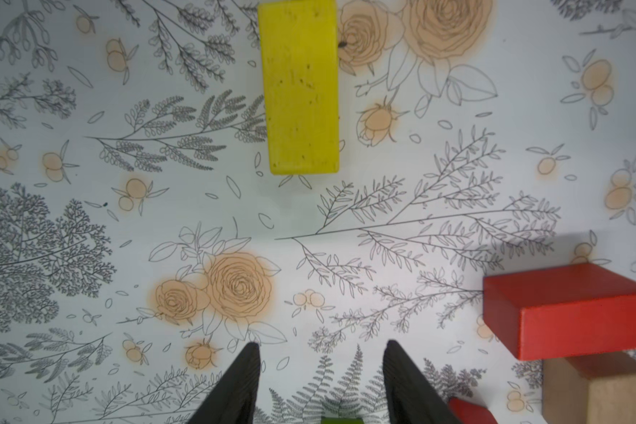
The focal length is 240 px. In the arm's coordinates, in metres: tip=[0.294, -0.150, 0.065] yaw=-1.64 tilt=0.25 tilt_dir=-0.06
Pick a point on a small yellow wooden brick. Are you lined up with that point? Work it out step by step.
Small yellow wooden brick: at (300, 86)
Spot straight below the gripper: (318, 284)
Offset right in the image ~ -0.007 m
Offset up in the image ~ 0.095 m
Image right, in the arm's axes = (cos(yaw), sin(yaw)) = (cos(-1.64), sin(-1.64)) = (-0.069, -0.998)
Image up, in the arm's axes = (-sin(yaw), cos(yaw)) = (0.998, -0.069)
Move = offset right * image right + offset up * image up = -0.007 * (-0.069, -0.998) + 0.095 * (0.998, -0.069) = (0.095, 0.000) m
Target = tip + move = (0.294, -0.150) + (0.095, 0.000) = (0.389, -0.150) m
Length of the move = sqrt(0.095**2 + 0.000**2) = 0.095 m
Lined up (within 0.02 m)? 0.095 >= 0.02, so no
